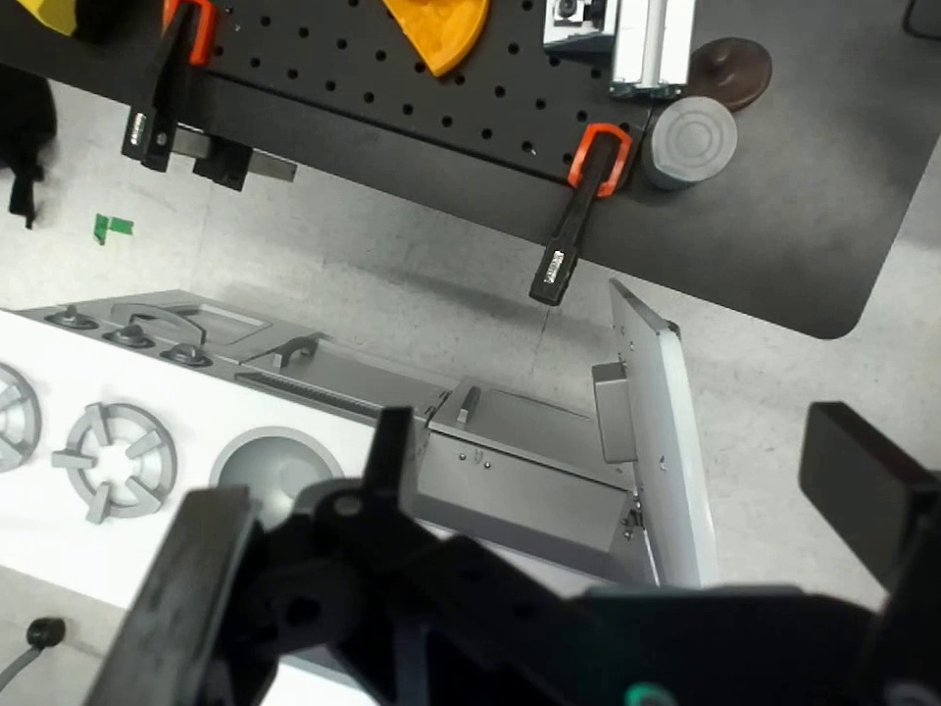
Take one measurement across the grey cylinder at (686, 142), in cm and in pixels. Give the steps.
True size ≈ 4.4 cm
Endpoints: (664, 109), (710, 178)
Apparent size = √((710 − 664)² + (178 − 109)²) = 83 px
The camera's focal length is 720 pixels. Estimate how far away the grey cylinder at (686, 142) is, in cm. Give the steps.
Depth = focal length × true size ÷ apparent size = 720 × 4.4 ÷ 83 = 38.2 cm
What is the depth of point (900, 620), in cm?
8.0
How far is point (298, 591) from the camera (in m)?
0.110
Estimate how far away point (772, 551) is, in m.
1.236
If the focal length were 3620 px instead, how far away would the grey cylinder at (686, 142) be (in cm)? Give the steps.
Depth = focal length × true size ÷ apparent size = 3620 × 4.4 ÷ 83 = 191.9 cm
